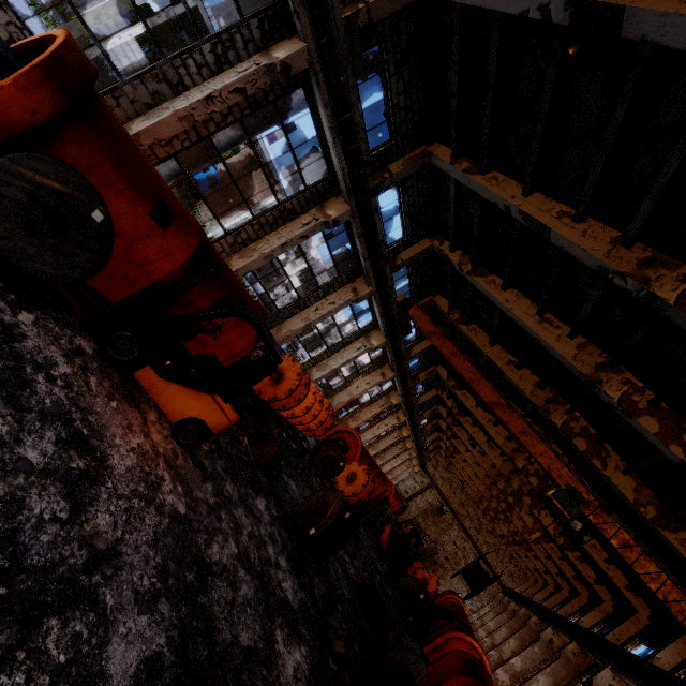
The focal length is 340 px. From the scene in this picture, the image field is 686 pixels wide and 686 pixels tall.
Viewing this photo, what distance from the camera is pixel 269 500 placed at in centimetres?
865

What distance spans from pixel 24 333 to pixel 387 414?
28.0m

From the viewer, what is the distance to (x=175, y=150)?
915 centimetres

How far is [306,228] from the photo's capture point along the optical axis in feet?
38.9

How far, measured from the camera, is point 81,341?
5.27 metres

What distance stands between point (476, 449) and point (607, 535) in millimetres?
20593

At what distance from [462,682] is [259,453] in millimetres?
8658

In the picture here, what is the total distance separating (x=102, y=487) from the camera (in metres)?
4.03

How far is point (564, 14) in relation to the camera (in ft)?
20.9

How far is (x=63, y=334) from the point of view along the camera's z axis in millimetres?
4973

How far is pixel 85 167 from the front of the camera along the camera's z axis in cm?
504

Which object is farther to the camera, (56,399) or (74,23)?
(74,23)

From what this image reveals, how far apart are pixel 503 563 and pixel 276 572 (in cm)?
4611

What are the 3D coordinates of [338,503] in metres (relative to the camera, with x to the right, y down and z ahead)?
(-0.12, 4.13, 8.84)

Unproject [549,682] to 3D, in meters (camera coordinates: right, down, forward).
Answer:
(10.39, 17.08, 17.27)

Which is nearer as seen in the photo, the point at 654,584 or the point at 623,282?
the point at 623,282

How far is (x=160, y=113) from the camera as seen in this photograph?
26.6ft

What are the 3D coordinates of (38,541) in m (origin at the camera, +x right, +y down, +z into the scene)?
(-2.73, 1.78, 3.07)

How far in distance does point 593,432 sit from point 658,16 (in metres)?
13.9

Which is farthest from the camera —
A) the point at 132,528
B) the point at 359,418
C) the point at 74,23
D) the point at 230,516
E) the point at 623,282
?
the point at 359,418

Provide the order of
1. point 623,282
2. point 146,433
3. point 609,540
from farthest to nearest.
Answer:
point 609,540 > point 623,282 > point 146,433

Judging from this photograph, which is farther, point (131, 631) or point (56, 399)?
point (56, 399)

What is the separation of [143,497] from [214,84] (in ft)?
29.6
